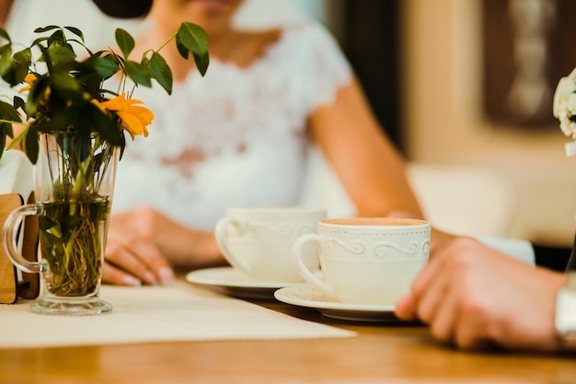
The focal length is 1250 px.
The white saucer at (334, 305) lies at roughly 1.00 m from the camera.
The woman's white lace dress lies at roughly 2.05 m from the camera.
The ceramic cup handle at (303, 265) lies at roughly 1.05 m from the camera.
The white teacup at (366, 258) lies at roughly 1.00 m from the camera.
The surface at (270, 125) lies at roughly 2.08 m from the camera.
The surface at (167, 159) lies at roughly 2.00 m from the camera.
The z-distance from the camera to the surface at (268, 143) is 2.07 m.
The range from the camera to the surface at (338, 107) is 2.05 m.
